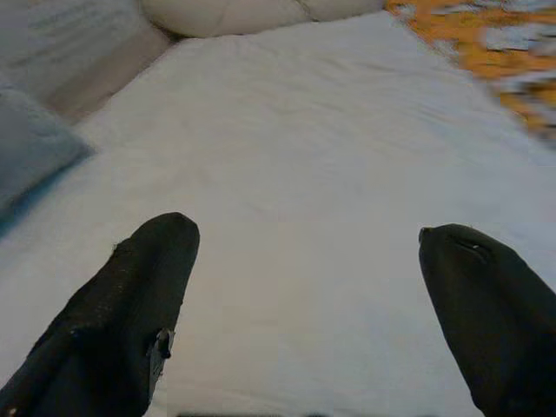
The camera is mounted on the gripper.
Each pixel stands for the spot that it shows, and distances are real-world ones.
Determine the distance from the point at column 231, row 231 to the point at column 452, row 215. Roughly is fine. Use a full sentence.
Measured in 3D, the distance from the point at column 231, row 231 to the point at column 452, row 215 is 228 mm.
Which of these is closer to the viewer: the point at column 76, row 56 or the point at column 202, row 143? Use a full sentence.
Of the two, the point at column 76, row 56 and the point at column 202, row 143, the one nearest the camera is the point at column 202, row 143.
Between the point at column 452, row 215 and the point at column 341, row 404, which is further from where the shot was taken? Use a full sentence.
Of the pair the point at column 341, row 404 and the point at column 452, row 215, the one farther out is the point at column 452, row 215.
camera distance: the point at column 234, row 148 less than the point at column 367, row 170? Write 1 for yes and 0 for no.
0
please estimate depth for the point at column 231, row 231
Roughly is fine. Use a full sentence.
The estimated depth of the point at column 231, row 231 from the camera is 376 mm.
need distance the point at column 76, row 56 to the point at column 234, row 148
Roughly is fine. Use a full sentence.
A string stretched from the point at column 76, row 56 to the point at column 234, row 148 would measure 451 mm.
